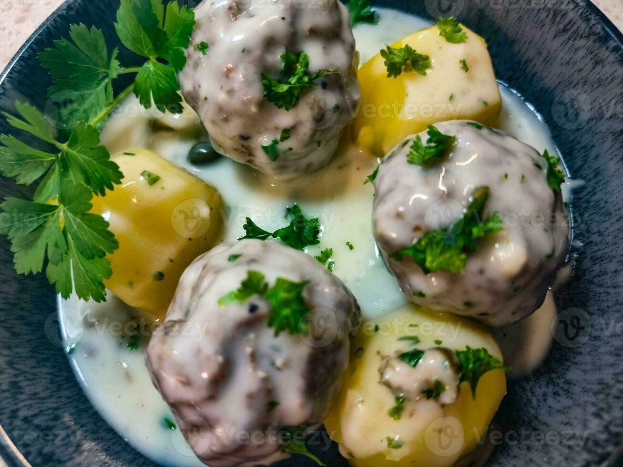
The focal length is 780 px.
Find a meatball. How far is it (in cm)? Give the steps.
Pixel: (447, 203)
Edges: (399, 146), (544, 297)
Span in the image = √((544 - 399)² + (297 - 146)²) = 209 px
Actual span ≈ 5.0 cm
Distance from the camera = focal length · actual span / span in the image = 780 · 5.0 / 209 = 18.7 cm
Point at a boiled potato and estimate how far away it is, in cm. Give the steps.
Pixel: (156, 228)
Edges: (147, 311), (163, 158)
Span in the image = √((163 - 147)² + (311 - 158)²) = 154 px
Actual span ≈ 4.1 cm
Distance from the camera = focal length · actual span / span in the image = 780 · 4.1 / 154 = 20.8 cm
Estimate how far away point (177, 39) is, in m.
0.21
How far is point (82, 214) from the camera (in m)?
0.19
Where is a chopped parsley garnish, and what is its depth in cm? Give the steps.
Pixel: (454, 239)
Edges: (417, 264), (496, 211)
Span in the image = √((496 - 417)² + (264 - 211)²) = 95 px
Actual span ≈ 2.2 cm
Distance from the camera = focal length · actual span / span in the image = 780 · 2.2 / 95 = 18.1 cm
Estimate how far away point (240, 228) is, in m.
0.22
